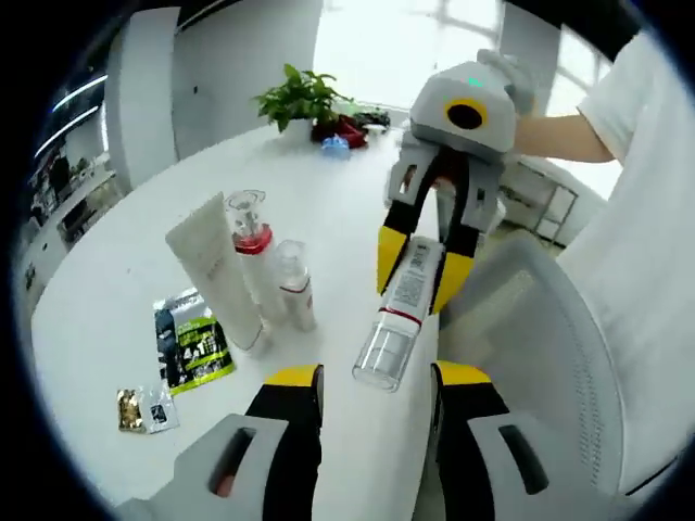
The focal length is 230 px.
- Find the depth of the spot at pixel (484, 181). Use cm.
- The spot at pixel (484, 181) sits about 15.2 cm away.
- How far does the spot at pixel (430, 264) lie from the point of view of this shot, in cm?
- 16.3 cm or so.
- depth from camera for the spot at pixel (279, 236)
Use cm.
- About 40.6 cm.
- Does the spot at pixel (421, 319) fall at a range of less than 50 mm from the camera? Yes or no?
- no
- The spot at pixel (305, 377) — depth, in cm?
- Roughly 9.0 cm from the viewpoint.
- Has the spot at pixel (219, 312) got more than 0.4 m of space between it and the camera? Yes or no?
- no
